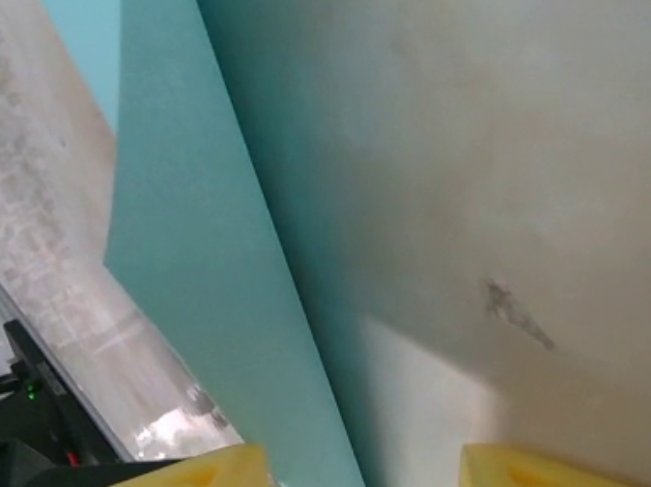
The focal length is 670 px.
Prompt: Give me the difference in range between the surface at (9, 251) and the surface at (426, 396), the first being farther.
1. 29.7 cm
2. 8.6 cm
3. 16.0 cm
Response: 1

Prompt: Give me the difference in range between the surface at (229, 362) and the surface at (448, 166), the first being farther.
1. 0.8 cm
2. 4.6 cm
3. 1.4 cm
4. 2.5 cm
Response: 4

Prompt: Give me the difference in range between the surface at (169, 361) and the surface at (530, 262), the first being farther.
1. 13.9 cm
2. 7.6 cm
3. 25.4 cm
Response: 1

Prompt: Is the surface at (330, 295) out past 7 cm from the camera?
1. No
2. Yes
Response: 2

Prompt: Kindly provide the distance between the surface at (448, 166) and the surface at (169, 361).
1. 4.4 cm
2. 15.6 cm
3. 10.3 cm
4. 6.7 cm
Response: 2

